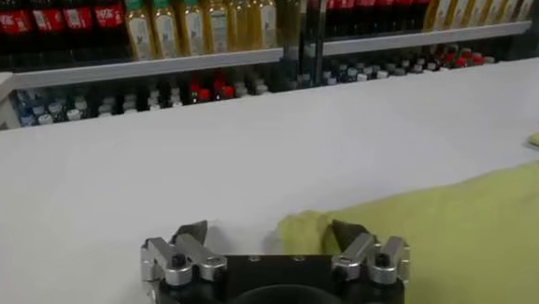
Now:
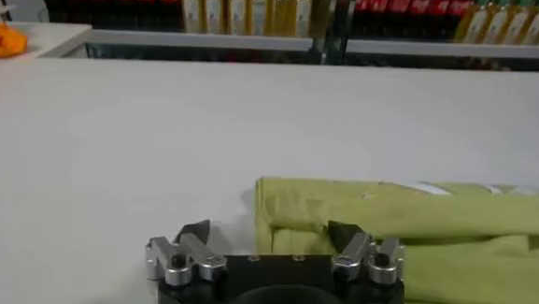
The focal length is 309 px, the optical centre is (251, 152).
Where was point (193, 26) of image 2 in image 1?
[145, 51]
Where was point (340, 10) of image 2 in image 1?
[311, 12]
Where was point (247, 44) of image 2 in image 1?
[211, 63]
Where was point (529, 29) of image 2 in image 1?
[490, 8]
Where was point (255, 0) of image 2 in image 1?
[213, 12]
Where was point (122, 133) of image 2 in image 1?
[90, 279]
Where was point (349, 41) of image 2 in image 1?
[325, 44]
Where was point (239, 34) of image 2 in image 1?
[200, 53]
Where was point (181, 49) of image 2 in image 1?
[132, 78]
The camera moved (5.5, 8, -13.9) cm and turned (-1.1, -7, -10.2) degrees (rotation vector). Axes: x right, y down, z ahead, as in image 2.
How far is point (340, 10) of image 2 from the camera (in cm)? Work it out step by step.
Same point in image 1: (311, 12)
Lens distortion: small
Without the rotation = (311, 12) rotated by (1.1, 7, 10.2) degrees = (378, 16)
Parallax in x = 378 - 340 = 38 px
Pixels from centre = 378 - 251 = 127 px
Depth = (focal length × move right - pixels from centre × move ahead) / parallax = (309 × 5.5 - 127 × (-13.9)) / 38 = (1699.5 - (-1765.3)) / 38 = 3464.8 / 38 = 91.2 cm
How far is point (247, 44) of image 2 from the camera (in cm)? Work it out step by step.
Same point in image 1: (211, 63)
Lens distortion: small
Without the rotation = (211, 63) rotated by (1.1, 7, 10.2) degrees = (266, 55)
Parallax in x = 266 - 247 = 19 px
Pixels from centre = 266 - 251 = 15 px
Depth = (focal length × move right - pixels from centre × move ahead) / parallax = (309 × 5.5 - 15 × (-13.9)) / 19 = (1699.5 - (-208.5)) / 19 = 1908 / 19 = 100.4 cm
